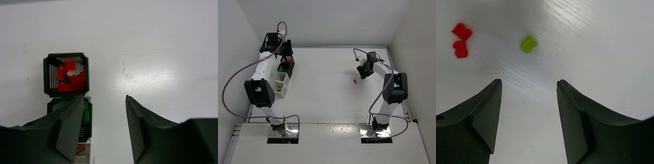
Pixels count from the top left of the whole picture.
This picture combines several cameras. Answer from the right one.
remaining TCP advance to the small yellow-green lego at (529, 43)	0.05 m
